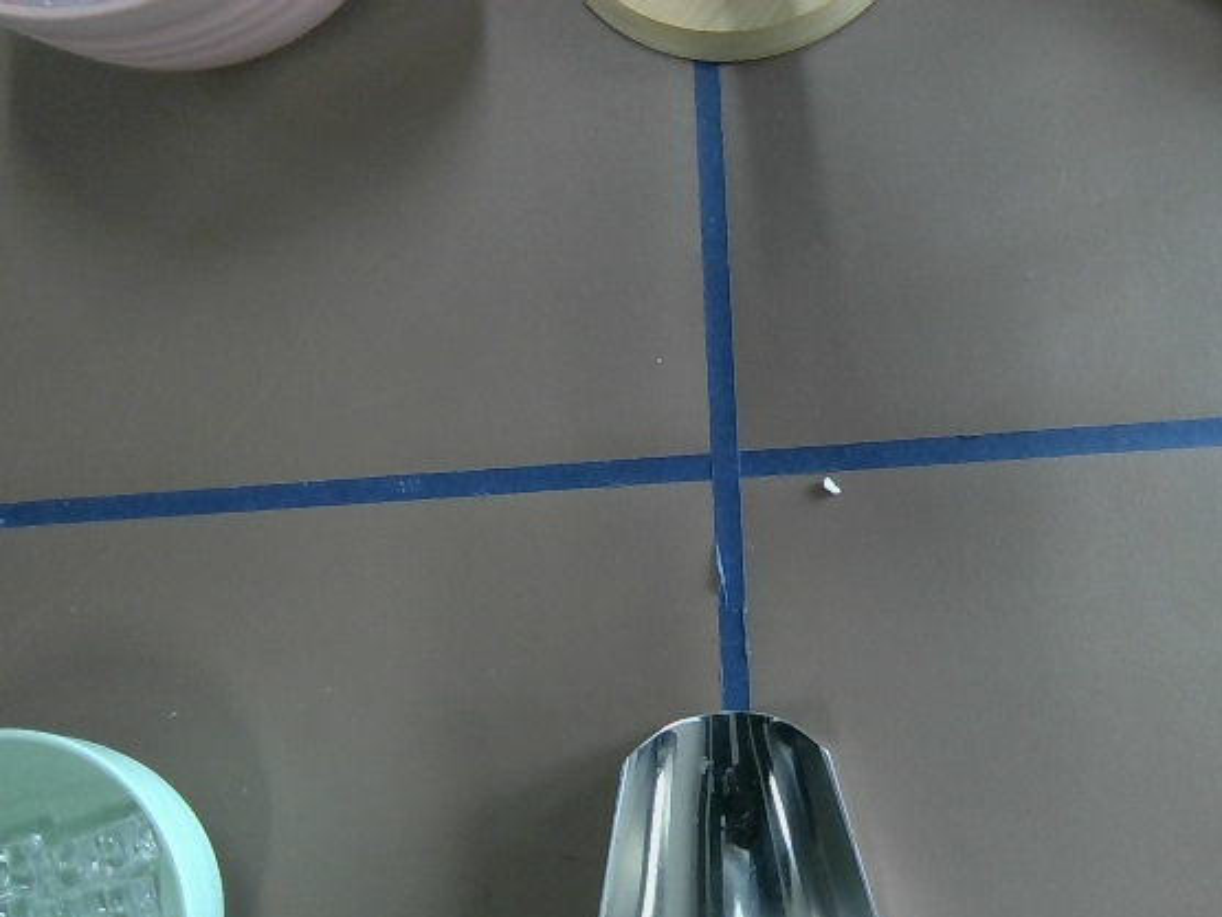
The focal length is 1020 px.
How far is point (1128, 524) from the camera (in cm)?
35.7
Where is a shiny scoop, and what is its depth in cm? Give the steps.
Pixel: (746, 902)
Edges: (605, 882), (867, 882)
Size in pixels = 867 - 605 = 262 px
True size ≈ 8.6 cm
Depth = focal length · true size / size in pixels = 1020 · 8.6 / 262 = 33.5 cm
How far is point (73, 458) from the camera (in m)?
0.40
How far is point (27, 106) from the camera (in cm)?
42.1
